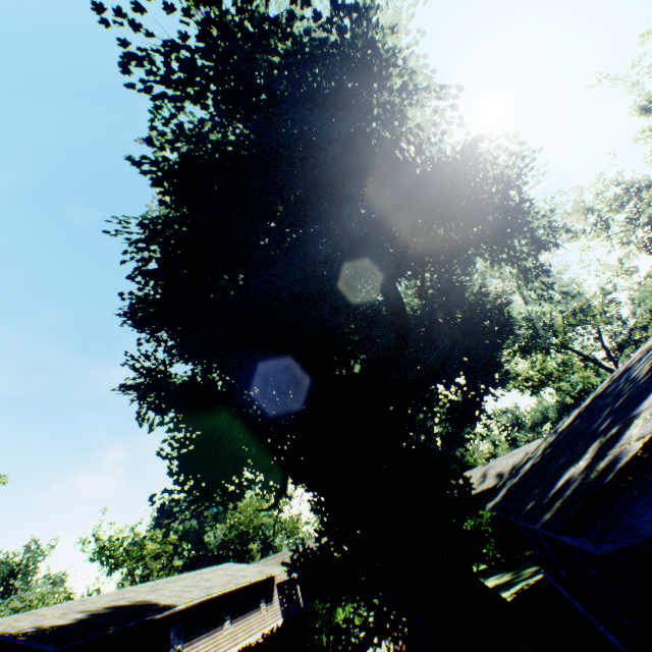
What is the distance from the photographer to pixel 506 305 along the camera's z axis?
20.7 metres

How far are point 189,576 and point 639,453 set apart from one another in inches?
1392

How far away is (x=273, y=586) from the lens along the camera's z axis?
3012 centimetres

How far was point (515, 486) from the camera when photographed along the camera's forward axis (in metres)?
5.43

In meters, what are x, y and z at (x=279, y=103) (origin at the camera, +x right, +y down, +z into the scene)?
(-1.64, -7.89, 11.55)

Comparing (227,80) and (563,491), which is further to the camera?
(227,80)

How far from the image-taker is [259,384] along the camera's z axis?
50.1 ft

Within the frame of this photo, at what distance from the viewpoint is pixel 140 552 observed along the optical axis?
60.9 meters

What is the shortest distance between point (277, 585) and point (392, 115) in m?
42.9

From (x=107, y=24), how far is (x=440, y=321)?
18.4 m

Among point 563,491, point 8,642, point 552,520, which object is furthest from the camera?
point 8,642

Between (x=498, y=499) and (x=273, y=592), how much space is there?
1274 inches

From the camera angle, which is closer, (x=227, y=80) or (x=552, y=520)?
(x=552, y=520)

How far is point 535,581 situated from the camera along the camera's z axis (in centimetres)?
1555

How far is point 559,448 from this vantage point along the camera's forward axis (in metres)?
4.39

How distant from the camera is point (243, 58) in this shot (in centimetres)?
941

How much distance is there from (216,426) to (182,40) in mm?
14481

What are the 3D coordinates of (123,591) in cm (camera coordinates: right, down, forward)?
(-1398, 1834, 2253)

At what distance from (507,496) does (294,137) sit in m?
10.0

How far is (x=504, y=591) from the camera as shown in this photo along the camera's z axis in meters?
15.9

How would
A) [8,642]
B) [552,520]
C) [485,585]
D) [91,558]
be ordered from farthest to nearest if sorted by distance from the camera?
[91,558]
[8,642]
[485,585]
[552,520]

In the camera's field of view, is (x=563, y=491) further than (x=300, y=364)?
No

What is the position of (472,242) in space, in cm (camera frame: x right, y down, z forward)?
(650, -369, 1449)
